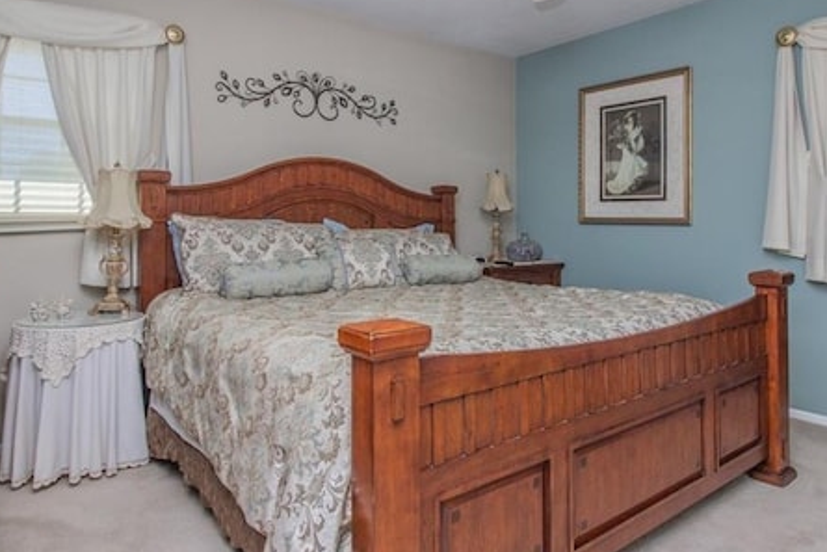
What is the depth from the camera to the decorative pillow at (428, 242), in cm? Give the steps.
Edge pixels: (401, 244), (453, 245)
True span parallel to the image plane ~ 31.7 cm
Span in pixels = sqrt((453 - 401)**2 + (245 - 244)**2) = 52 px
Focal length ~ 610 px
Depth = focal length * true span / span in pixels = 610 * 31.7 / 52 = 371.9 cm
